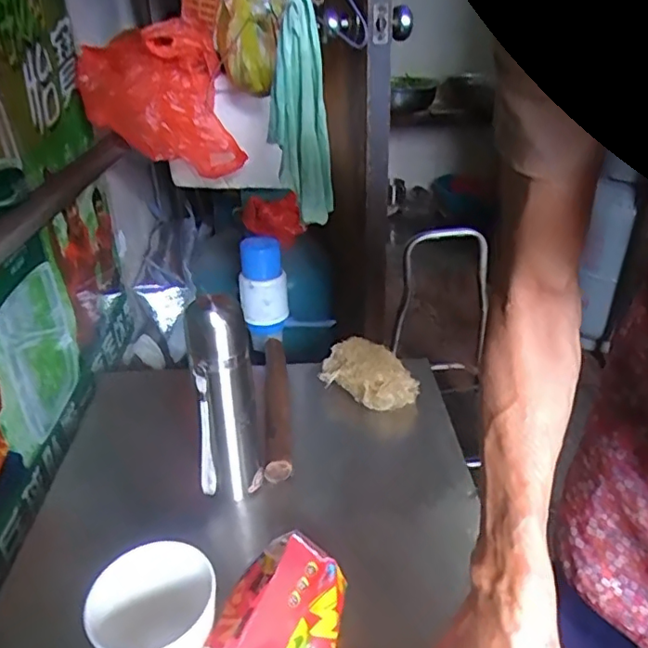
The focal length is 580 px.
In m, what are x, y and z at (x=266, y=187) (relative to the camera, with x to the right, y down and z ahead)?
(-0.115, -0.275, 1.167)

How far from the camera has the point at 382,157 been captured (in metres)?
1.079

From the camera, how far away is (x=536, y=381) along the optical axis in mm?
395

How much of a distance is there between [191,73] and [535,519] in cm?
93.3

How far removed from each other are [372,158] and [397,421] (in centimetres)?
52.2

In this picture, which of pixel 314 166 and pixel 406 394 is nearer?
pixel 406 394

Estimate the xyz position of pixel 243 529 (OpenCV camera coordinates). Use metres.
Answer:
(-0.094, 0.241, 0.685)

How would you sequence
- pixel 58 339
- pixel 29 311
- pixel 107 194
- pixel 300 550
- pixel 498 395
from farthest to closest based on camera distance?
pixel 107 194, pixel 58 339, pixel 29 311, pixel 300 550, pixel 498 395

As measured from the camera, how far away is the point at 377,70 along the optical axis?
1.011 meters

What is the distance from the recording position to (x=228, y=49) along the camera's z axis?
951 millimetres

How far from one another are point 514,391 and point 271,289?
644 millimetres

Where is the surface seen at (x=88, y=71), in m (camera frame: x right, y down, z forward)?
(-0.403, -0.434, 0.993)

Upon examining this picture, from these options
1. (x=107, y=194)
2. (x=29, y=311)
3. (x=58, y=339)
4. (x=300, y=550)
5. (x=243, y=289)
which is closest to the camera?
(x=300, y=550)

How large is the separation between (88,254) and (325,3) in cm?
61.1

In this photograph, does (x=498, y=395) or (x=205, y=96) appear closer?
(x=498, y=395)

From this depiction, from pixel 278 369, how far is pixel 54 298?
35.5cm

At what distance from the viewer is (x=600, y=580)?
0.586 metres

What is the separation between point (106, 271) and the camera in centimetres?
115.4

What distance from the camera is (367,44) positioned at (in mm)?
977

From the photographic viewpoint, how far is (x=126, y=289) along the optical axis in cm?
125.5

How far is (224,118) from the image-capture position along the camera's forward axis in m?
1.031

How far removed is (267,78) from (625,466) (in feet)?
2.501

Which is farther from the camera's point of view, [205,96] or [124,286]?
[124,286]
